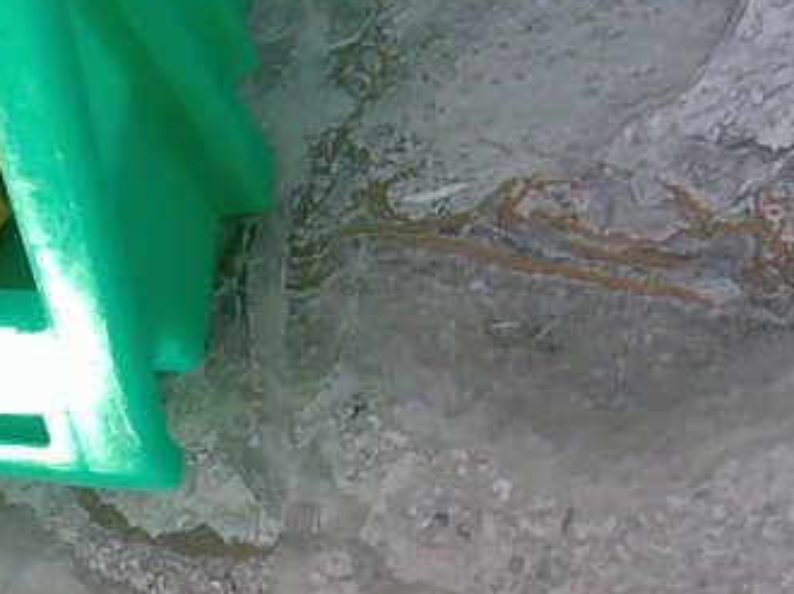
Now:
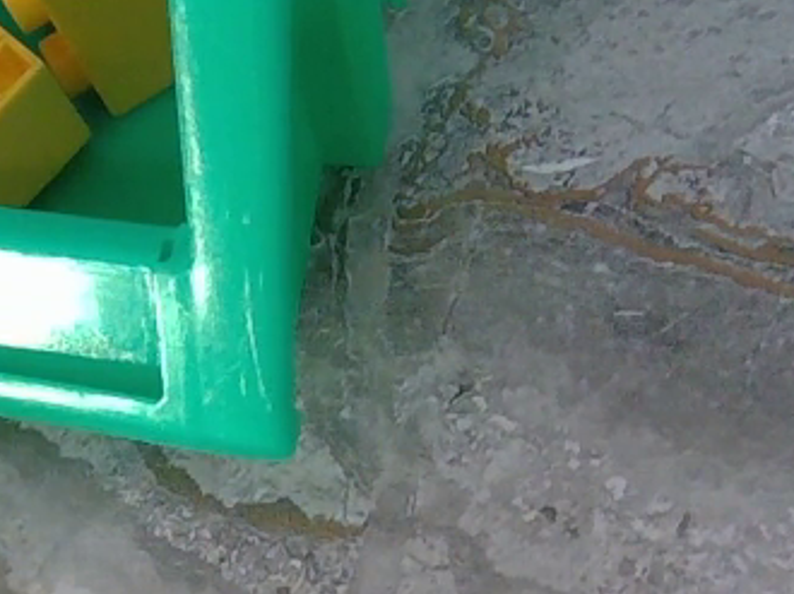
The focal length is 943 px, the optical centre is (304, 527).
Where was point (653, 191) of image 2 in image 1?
[522, 208]
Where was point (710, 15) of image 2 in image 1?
[566, 39]
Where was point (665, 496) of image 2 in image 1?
[548, 494]
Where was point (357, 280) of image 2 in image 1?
[258, 317]
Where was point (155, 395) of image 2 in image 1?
[44, 441]
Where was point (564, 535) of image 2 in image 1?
[456, 538]
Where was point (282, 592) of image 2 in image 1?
out of view
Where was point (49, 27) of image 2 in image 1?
out of view
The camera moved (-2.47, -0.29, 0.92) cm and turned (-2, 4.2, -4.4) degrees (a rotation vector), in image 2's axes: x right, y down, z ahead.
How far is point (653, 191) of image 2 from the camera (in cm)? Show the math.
In image 1: (522, 208)
Lens distortion: small
With the camera's turn undone = (522, 208) rotated by (2, -4.2, 4.4) degrees = (477, 191)
Shift in x = 477 - 653 = -176 px
Pixels from centre = 477 - 304 = 173 px
Depth = (focal length × move right - pixels from centre × move ahead) / shift = (943 × (-2.47) - 173 × 0.92) / (-176) = (-2329.21 - 159.16) / (-176) = -2488.37 / (-176) = 14.1 cm
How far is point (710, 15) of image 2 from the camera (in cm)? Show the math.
In image 1: (566, 39)
Lens distortion: small
With the camera's turn undone = (566, 39) rotated by (2, -4.2, 4.4) degrees = (535, 25)
Shift in x = 535 - 710 = -175 px
Pixels from centre = 535 - 304 = 231 px
Depth = (focal length × move right - pixels from centre × move ahead) / shift = (943 × (-2.47) - 231 × 0.92) / (-175) = (-2329.21 - 212.52) / (-175) = -2541.73 / (-175) = 14.5 cm
